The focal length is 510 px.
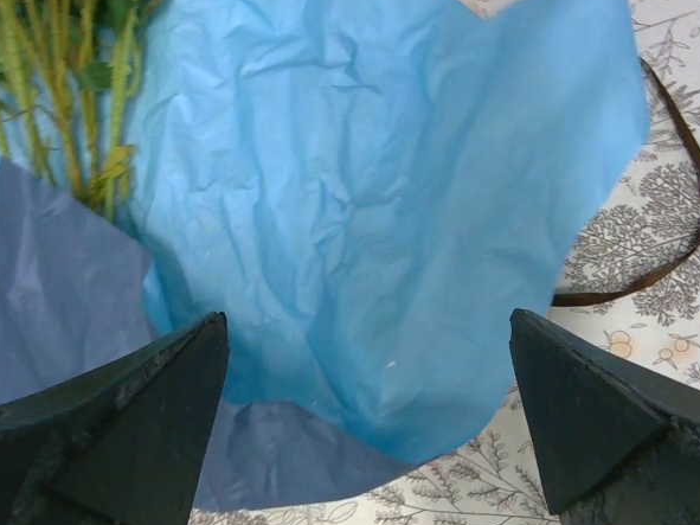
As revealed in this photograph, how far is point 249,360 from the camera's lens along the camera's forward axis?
321mm

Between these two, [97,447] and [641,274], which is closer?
[97,447]

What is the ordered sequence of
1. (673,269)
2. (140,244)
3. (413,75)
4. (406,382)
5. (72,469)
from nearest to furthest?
1. (72,469)
2. (406,382)
3. (673,269)
4. (413,75)
5. (140,244)

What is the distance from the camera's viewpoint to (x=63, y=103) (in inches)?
13.19

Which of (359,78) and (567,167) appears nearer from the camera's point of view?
(567,167)

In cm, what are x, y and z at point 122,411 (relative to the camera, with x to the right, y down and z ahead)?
(-3.9, 2.6, 8.9)

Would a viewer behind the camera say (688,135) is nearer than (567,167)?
No

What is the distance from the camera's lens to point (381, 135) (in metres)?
0.302

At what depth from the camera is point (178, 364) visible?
0.371 ft

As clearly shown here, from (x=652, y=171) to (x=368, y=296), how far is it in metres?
0.169

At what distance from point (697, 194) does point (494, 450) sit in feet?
0.580

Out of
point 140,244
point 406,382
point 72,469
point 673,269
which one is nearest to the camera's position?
point 72,469

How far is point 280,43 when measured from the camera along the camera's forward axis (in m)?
0.332

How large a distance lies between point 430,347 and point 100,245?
0.681 ft

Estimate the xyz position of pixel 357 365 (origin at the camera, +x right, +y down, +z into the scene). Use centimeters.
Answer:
(0.4, 5.1, 25.3)

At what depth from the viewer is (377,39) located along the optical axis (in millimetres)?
308

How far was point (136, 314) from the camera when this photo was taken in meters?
0.316

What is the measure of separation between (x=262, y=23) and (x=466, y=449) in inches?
11.60

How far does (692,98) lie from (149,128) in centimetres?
32.7

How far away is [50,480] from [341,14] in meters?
0.310

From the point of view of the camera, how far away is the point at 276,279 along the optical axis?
1.048 ft

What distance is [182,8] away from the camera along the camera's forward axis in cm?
35.2

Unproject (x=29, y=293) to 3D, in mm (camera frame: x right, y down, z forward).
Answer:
(-183, 18, 298)
